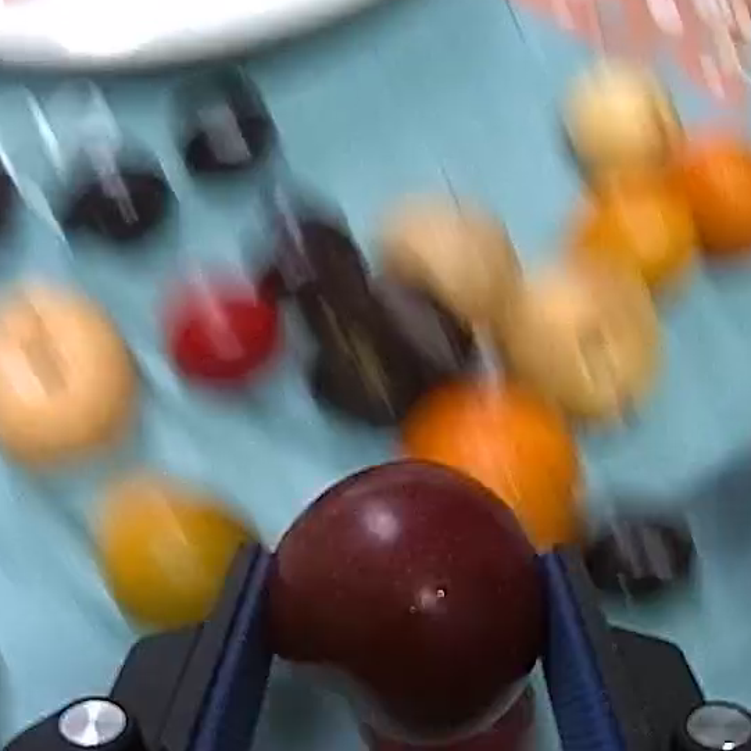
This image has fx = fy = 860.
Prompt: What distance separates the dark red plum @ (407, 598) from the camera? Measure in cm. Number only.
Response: 10.2

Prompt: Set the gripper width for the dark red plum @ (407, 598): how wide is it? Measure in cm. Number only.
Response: 3.7

